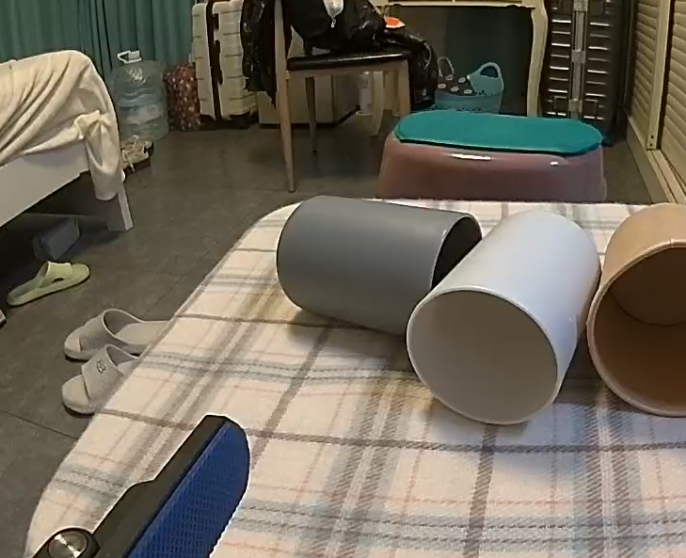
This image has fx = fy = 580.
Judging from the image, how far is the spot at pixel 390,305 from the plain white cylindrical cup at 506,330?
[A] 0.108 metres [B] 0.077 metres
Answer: B
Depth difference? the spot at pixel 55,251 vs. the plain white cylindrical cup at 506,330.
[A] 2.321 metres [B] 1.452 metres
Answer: B
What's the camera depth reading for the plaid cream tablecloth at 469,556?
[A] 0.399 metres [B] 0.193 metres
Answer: B
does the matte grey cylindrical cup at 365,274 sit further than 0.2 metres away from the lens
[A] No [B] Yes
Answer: B
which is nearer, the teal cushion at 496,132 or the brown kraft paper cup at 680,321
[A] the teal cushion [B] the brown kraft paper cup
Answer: B
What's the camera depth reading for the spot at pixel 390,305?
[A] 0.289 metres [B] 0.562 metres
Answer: A
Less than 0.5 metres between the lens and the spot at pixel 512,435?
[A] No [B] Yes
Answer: B
